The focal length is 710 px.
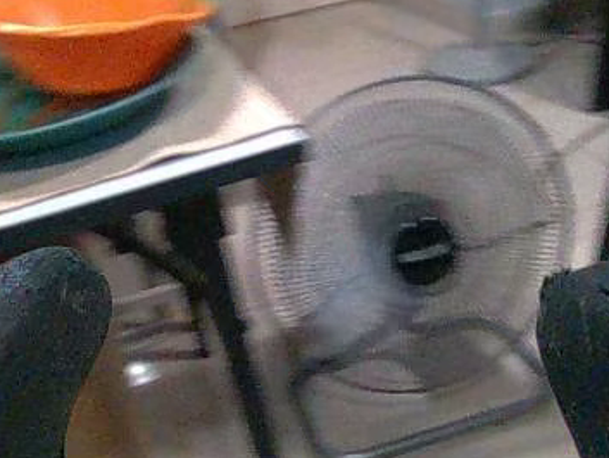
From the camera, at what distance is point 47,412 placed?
0.078 m

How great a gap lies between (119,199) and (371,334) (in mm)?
695

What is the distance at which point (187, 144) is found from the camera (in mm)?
439

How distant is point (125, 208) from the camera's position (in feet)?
1.324

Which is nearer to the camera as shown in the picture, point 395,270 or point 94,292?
point 94,292

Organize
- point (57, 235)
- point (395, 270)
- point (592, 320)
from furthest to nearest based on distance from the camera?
point (395, 270) → point (57, 235) → point (592, 320)

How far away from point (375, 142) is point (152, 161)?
54.8cm

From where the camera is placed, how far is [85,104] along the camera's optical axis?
48.1 centimetres

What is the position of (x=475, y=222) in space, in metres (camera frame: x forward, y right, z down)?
(0.995, 0.236, -0.009)

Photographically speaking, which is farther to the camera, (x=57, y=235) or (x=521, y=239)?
(x=521, y=239)

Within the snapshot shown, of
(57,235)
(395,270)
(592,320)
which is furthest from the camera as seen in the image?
(395,270)

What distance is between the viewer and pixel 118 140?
0.453 meters

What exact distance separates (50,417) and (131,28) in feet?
1.297

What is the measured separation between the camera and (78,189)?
0.404m

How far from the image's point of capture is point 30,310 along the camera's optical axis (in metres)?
0.077

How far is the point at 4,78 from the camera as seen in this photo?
1.760 feet

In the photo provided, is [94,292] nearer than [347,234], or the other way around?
[94,292]

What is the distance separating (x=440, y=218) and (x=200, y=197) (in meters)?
0.551

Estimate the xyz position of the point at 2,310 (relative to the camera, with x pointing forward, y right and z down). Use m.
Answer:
(0.075, -0.033, 0.009)

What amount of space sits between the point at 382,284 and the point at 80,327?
2.870 ft

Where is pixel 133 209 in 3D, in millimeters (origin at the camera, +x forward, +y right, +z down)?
(407, -99, -11)

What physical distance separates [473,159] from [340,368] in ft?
1.240

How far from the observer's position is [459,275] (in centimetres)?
102.0
